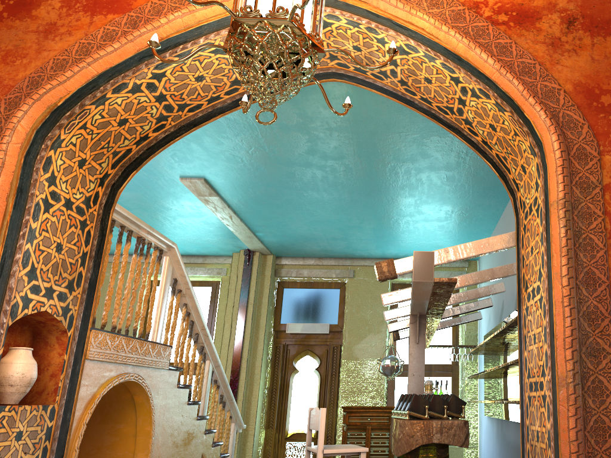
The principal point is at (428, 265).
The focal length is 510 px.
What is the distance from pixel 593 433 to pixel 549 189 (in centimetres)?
160

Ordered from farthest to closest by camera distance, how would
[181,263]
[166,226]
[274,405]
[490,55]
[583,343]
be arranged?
[274,405] → [166,226] → [181,263] → [490,55] → [583,343]

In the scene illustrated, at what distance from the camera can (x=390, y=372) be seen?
7668 millimetres

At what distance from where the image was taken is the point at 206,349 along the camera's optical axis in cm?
686

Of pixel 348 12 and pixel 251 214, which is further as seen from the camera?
pixel 251 214

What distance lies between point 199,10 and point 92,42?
0.77 metres

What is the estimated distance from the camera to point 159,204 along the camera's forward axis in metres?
8.23

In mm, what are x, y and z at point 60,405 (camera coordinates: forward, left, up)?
(3877, 2785, -1067)

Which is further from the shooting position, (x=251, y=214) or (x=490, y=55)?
(x=251, y=214)

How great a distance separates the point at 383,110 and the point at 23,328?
12.2 feet

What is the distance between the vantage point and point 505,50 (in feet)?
12.2

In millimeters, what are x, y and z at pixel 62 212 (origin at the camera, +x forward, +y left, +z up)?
(3829, 2762, 398)

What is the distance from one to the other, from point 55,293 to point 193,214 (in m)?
5.13

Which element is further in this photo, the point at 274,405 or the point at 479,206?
the point at 274,405

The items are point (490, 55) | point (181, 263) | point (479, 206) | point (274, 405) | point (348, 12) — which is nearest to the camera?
point (490, 55)

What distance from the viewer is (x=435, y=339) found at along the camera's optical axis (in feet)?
36.3

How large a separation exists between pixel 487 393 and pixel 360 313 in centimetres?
339

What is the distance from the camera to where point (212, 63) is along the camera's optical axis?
4137 millimetres

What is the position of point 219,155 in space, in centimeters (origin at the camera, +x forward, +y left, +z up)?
(656, 271, 141)

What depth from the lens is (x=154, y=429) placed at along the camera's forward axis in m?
5.31

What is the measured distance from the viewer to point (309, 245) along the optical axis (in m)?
10.4

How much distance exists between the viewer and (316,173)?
7071 mm

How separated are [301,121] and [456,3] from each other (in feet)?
8.43
